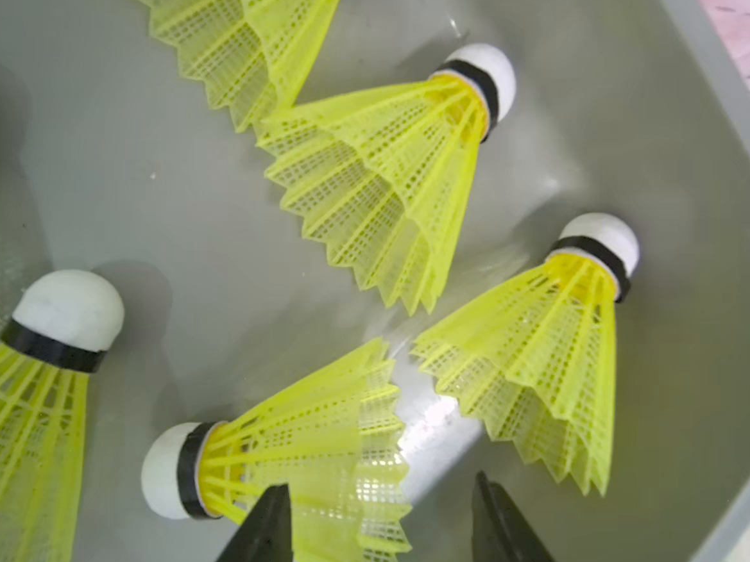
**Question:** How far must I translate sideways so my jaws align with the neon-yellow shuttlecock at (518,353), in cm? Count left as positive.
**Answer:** -3

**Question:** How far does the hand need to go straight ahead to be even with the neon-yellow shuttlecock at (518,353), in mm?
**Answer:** 27

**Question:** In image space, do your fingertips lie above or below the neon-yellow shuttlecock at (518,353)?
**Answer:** below

